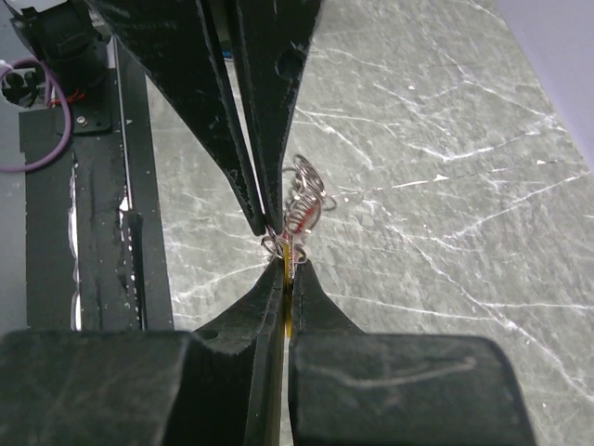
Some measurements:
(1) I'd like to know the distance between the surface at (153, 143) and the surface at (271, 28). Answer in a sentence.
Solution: The estimated distance from the surface at (271, 28) to the surface at (153, 143) is 47.9 cm.
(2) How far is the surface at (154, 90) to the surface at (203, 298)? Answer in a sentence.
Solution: As the crow flies, the surface at (154, 90) to the surface at (203, 298) is 32.7 cm.
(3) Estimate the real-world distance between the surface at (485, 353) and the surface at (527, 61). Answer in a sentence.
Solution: A straight line from the surface at (485, 353) to the surface at (527, 61) would be 86.0 cm long.
